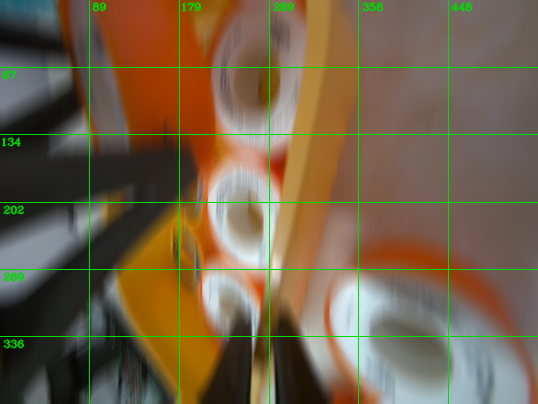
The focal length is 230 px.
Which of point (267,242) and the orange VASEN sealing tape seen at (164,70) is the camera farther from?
point (267,242)
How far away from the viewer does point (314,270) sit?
14.8cm
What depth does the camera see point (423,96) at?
9.6cm
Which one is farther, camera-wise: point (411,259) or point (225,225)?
point (225,225)
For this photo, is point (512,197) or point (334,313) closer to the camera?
point (512,197)
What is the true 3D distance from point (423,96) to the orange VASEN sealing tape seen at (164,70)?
10.1cm
